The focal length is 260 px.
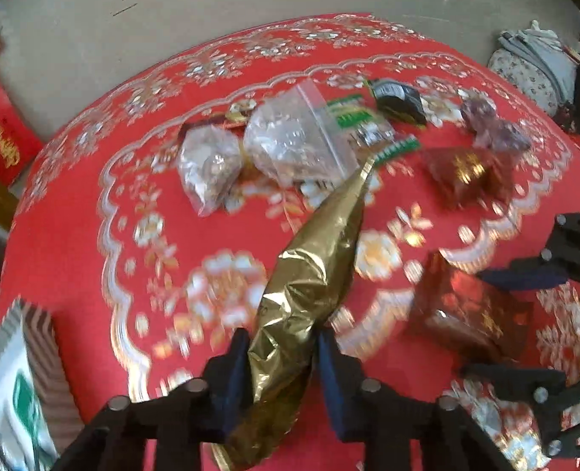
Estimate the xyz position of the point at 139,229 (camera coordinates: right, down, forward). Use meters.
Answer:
(-0.111, -0.007, 0.173)

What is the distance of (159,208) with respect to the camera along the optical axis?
0.592 ft

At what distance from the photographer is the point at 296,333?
0.329ft

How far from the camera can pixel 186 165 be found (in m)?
0.161

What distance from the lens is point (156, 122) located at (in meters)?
0.252

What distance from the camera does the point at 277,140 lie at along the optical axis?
157 millimetres

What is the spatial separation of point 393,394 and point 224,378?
0.187ft

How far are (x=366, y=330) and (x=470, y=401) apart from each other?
7.6 centimetres

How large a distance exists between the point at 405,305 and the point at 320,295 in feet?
0.180

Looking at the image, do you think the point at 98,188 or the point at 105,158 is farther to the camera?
the point at 105,158

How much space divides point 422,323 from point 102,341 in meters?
0.193

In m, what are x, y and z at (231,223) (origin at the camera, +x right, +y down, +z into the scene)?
(-0.038, -0.008, 0.165)

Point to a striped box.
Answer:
(30, 379)

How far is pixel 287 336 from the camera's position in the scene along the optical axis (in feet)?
0.324

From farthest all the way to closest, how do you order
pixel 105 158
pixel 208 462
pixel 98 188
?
pixel 105 158 → pixel 98 188 → pixel 208 462

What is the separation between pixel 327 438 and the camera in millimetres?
97

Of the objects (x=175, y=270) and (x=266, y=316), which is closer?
(x=266, y=316)

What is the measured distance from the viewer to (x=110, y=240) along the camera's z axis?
173 millimetres

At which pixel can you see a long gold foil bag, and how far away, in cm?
(307,281), 10.8 cm
